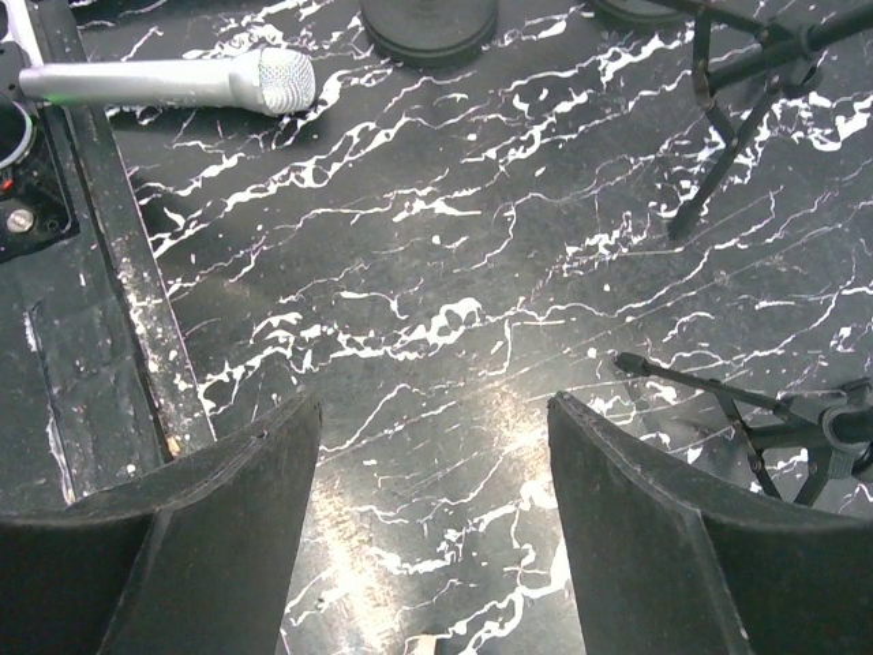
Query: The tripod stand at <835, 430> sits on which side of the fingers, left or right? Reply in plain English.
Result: Relative to the end effector, the tripod stand at <835, 430> falls on the right.
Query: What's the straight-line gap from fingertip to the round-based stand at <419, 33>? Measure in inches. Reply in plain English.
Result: Right now, the round-based stand at <419, 33> is 14.8 in from the gripper tips.
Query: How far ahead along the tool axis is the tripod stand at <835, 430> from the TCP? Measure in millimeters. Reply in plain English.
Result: The approach depth from the fingertips to the tripod stand at <835, 430> is about 45 mm.
